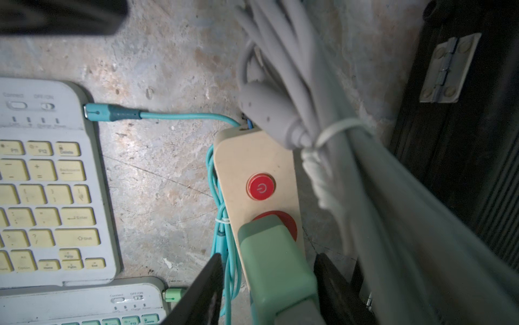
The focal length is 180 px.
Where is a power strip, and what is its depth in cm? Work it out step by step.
Location: (253, 157)
Opposite edges: (224, 198), (296, 188)
Apparent size = √((296 − 224)² + (198 − 188)²) = 73 px
Real size ≈ 4.5 cm
Distance = focal length × real size / apparent size = 180 × 4.5 / 73 = 11.1 cm
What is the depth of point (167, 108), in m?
0.13
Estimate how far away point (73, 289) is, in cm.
15.4
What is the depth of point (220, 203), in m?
0.14
